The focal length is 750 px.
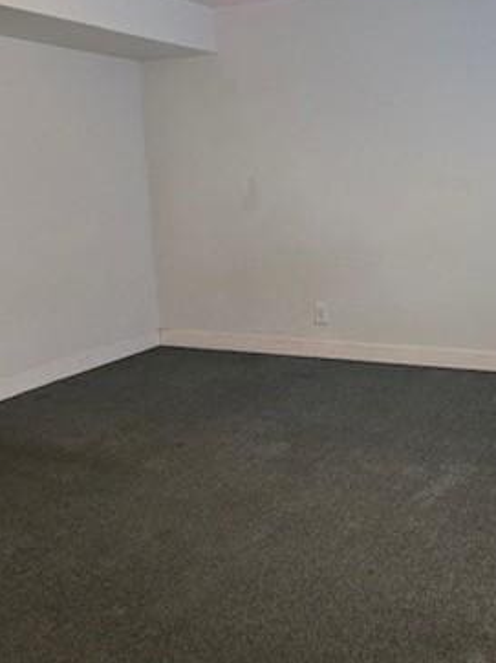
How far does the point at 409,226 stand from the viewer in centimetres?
464

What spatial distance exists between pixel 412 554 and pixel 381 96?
3.07 metres

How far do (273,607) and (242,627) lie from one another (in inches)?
5.0

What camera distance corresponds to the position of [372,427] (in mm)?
3689

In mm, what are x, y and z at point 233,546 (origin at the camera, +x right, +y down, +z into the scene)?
(-47, 749, 2619)

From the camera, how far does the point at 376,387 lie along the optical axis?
14.3ft

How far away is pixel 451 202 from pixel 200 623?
10.3ft

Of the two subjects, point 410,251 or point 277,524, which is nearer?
point 277,524

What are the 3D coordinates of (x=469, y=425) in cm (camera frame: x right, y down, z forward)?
(110, 47, 362)

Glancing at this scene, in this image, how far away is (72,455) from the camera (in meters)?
3.60

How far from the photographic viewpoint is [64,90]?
4.87 meters

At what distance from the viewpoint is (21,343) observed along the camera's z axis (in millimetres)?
4692

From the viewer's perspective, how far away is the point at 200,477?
10.6ft

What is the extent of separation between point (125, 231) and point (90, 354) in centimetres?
93

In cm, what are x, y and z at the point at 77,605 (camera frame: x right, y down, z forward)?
(-51, 83, 234)

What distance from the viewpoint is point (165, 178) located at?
5.53 meters

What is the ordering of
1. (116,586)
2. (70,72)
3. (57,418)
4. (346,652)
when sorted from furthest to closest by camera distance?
(70,72)
(57,418)
(116,586)
(346,652)

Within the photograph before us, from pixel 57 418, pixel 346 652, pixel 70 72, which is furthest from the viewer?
pixel 70 72

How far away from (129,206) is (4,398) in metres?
1.68

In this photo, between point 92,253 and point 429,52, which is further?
point 92,253

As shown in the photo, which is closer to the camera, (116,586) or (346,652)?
(346,652)

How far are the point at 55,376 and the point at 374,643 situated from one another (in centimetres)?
333

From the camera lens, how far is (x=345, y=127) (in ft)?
15.6
